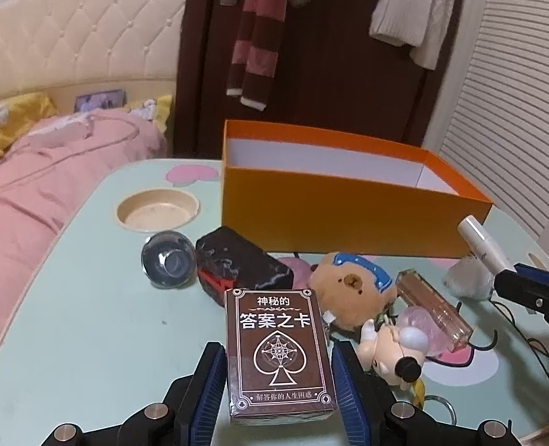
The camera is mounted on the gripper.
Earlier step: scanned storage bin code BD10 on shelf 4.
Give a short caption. Gripper facing a cluttered bedroom table
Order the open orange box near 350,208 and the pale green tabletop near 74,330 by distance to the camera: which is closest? pale green tabletop
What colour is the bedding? Pink
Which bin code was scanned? BD10
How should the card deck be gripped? Hold it gently by its sides so the box isn't crushed.
